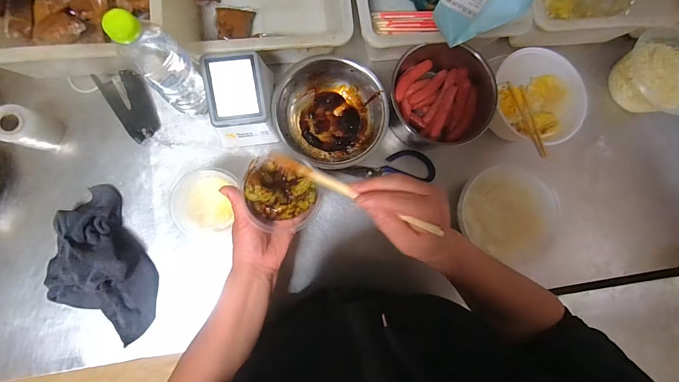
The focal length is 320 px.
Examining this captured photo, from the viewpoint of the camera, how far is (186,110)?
54.1cm

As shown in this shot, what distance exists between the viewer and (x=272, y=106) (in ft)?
1.63

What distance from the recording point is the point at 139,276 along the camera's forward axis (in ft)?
1.68

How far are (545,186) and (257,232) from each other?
0.47m

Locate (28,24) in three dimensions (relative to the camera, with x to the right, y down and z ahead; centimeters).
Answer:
(-47.9, -25.8, 49.8)

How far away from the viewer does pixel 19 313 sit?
50.5 cm

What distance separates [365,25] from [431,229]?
0.34 metres

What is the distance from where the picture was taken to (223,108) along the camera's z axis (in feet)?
1.94

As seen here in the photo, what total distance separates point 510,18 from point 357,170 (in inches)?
12.03

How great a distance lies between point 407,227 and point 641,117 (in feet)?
2.44

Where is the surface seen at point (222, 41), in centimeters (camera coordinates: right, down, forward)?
(-16.6, -21.2, 45.2)

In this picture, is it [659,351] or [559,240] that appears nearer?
[559,240]

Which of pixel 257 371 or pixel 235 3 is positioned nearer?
pixel 257 371

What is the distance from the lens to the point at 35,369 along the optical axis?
0.50m

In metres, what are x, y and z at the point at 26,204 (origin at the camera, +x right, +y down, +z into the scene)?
(-0.503, 0.021, 0.524)

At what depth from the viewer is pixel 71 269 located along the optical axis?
18.22 inches

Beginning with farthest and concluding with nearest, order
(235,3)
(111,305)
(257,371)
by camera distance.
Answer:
(235,3) → (111,305) → (257,371)

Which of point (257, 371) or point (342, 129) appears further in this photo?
point (342, 129)

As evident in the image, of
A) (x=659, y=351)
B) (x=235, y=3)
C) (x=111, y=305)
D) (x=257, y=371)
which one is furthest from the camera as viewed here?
(x=659, y=351)

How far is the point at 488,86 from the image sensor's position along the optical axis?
0.51 metres

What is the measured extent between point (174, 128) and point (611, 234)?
2.769 feet

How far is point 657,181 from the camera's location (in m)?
0.71

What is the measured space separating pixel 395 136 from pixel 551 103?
291mm
